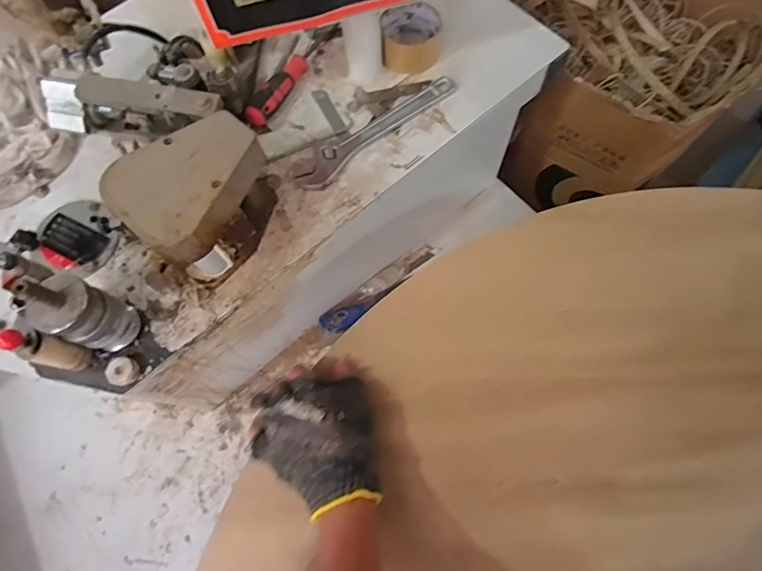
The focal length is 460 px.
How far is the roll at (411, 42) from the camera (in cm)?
62.8
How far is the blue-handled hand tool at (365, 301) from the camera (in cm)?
78.1
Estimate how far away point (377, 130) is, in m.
0.59
